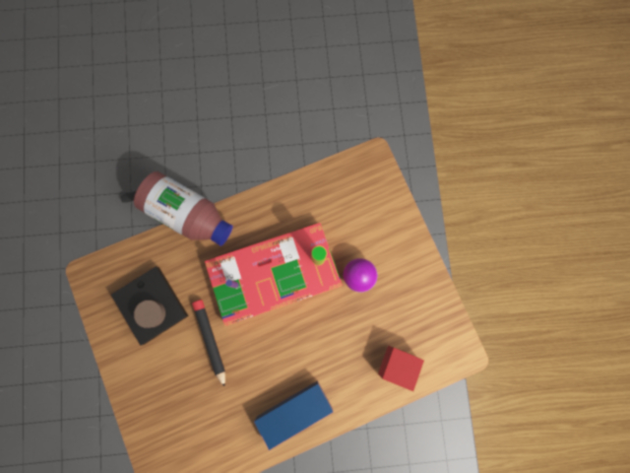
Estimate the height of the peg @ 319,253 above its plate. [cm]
5.9 cm
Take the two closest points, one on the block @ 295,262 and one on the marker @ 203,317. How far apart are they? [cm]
1.9 cm
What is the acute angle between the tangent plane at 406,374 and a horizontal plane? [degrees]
0 deg
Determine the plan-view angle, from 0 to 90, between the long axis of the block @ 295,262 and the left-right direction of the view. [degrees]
19 deg
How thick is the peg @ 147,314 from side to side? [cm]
3.3 cm
